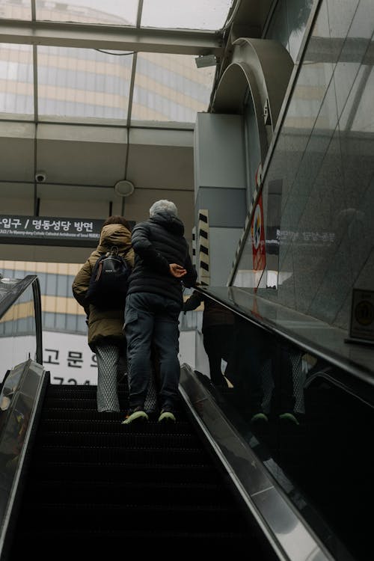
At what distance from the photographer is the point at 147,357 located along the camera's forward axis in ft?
16.8

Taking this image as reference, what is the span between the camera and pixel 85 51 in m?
12.5

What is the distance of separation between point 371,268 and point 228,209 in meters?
7.01

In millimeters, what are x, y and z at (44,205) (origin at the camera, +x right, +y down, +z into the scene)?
(-2901, -1531, 14539)

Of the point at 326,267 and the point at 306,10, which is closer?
the point at 326,267

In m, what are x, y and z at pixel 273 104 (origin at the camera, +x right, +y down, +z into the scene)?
(1.04, -2.12, 8.60)

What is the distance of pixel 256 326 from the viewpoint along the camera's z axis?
3967 millimetres

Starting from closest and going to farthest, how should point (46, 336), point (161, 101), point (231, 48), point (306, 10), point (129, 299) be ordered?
point (129, 299) → point (306, 10) → point (231, 48) → point (161, 101) → point (46, 336)

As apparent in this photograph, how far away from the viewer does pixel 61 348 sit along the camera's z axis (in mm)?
21391

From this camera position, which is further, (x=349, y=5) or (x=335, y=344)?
(x=349, y=5)

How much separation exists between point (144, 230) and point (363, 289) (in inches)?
105

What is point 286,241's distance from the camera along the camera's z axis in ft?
19.3

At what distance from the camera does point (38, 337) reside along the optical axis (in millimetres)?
7121

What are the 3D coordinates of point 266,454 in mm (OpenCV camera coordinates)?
(400, 874, 3590)

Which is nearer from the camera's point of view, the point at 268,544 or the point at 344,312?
the point at 268,544

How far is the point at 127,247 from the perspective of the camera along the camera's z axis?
19.6 ft

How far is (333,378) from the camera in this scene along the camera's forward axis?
2.58m

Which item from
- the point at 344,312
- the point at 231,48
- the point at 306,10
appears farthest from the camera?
the point at 231,48

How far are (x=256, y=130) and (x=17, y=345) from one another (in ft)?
23.4

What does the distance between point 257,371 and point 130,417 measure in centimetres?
121

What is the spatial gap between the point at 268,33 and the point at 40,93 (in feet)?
15.3

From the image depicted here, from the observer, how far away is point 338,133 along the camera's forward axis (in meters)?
4.89

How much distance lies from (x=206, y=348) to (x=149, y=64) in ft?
26.9
